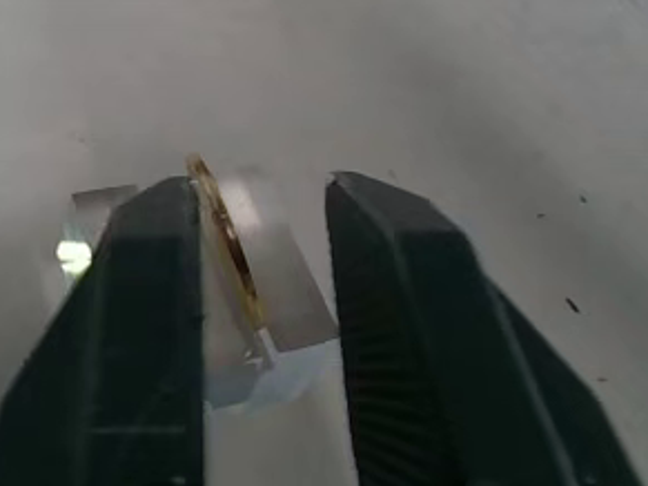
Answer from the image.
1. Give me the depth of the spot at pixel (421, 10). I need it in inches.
approximately 7.4 in
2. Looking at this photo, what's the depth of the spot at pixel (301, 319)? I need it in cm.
approximately 10.5 cm
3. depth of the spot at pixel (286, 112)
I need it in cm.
approximately 15.4 cm
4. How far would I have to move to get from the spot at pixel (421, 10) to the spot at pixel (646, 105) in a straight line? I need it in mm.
approximately 50 mm
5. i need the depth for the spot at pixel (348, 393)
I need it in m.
approximately 0.087 m
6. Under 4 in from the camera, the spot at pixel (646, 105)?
no
